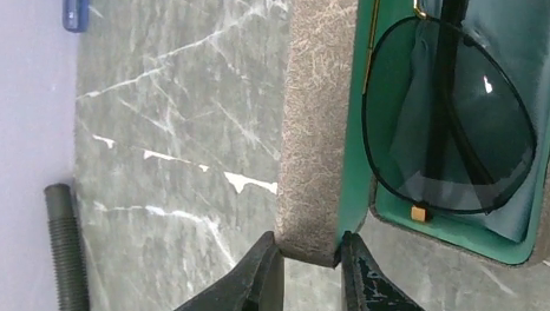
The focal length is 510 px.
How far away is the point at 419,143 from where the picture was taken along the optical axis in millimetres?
163

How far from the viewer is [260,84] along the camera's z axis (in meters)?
0.274

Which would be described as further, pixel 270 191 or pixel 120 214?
pixel 120 214

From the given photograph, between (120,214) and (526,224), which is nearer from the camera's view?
(526,224)

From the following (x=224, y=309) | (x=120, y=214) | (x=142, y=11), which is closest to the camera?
(x=224, y=309)

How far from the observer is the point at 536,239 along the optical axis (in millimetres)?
135

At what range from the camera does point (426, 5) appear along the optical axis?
0.160m

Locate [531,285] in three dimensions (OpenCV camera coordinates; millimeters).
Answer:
(83, 42, 153)

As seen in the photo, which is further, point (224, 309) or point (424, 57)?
point (424, 57)

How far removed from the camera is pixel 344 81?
119 mm

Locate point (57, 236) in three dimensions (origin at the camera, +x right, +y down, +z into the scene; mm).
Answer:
(-198, 75, 491)

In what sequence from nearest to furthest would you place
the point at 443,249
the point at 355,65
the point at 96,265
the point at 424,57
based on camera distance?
the point at 355,65, the point at 424,57, the point at 443,249, the point at 96,265

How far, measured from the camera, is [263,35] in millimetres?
273

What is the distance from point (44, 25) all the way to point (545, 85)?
1.531 ft

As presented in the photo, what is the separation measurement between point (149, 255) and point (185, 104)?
0.120m

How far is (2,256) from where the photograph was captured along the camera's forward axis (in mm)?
498

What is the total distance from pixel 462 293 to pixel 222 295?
0.369 ft

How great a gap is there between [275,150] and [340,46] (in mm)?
147

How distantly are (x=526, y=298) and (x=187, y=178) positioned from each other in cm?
23.2

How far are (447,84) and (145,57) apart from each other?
280mm

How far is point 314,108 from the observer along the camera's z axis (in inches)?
4.84

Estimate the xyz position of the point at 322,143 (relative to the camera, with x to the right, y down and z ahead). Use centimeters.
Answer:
(1.2, -0.3, 12.3)

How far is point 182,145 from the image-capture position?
0.344 meters
